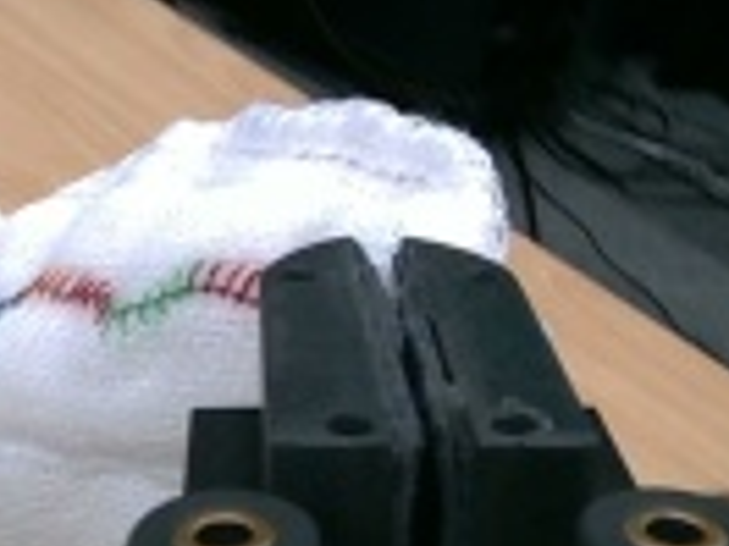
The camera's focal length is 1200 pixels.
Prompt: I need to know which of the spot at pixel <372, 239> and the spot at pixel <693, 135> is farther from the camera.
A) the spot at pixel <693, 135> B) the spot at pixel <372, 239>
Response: A

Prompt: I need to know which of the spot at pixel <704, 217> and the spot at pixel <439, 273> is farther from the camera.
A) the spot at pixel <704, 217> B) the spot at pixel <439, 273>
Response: A

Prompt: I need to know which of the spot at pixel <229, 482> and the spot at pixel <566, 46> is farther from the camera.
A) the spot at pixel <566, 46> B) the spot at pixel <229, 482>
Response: A

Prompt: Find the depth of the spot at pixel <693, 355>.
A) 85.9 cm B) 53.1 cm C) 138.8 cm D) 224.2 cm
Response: B

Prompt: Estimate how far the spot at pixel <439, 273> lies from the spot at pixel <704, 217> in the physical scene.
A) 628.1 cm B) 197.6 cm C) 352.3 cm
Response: B

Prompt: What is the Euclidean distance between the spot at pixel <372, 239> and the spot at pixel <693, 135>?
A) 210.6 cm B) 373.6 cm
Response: A

